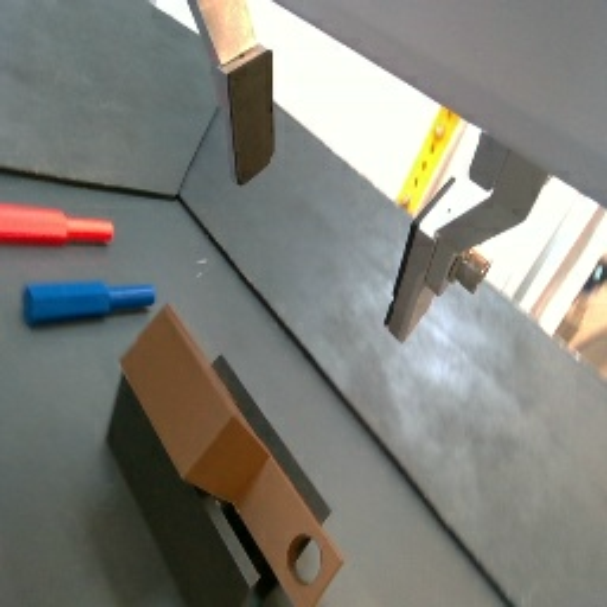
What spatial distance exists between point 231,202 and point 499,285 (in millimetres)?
374

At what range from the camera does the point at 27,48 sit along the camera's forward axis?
388 mm

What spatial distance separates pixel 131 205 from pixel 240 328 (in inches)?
7.73

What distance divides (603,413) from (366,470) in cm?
24.0

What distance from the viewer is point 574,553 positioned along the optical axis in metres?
0.322

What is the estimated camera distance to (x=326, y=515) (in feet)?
0.778

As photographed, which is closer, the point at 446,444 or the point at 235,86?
the point at 235,86

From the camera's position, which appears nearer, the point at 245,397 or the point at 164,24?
the point at 245,397

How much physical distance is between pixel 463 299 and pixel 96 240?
0.399m

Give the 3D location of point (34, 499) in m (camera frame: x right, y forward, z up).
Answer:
(-0.138, 0.193, -0.076)

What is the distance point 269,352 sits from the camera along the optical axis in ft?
1.311

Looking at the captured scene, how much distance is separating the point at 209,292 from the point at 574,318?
31.86 inches

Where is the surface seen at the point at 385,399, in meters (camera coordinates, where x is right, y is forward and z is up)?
(0.094, 0.393, -0.074)

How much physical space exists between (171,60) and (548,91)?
582mm

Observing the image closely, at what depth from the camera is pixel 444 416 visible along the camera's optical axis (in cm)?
38.0

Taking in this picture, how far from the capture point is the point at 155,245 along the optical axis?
0.429m

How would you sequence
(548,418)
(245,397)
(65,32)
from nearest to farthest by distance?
(245,397), (548,418), (65,32)

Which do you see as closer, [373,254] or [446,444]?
[446,444]

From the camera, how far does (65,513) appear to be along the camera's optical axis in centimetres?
19.7

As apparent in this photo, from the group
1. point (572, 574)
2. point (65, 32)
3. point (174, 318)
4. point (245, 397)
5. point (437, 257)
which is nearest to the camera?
point (437, 257)

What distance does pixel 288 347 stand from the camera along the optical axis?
0.425 metres

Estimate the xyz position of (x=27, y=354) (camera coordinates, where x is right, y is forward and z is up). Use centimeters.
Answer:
(-18.3, 24.9, -2.5)

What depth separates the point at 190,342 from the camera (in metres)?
0.199
